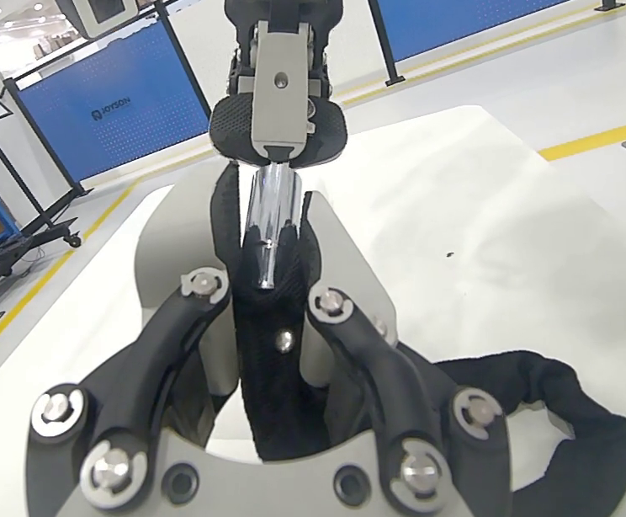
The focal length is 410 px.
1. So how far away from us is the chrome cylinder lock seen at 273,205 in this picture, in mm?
125 millimetres
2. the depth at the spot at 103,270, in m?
0.529 metres
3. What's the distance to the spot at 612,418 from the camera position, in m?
0.201 metres
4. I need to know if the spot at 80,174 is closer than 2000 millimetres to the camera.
no
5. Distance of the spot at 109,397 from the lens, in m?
0.073 metres
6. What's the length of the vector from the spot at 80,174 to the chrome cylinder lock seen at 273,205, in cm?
402.3 centimetres
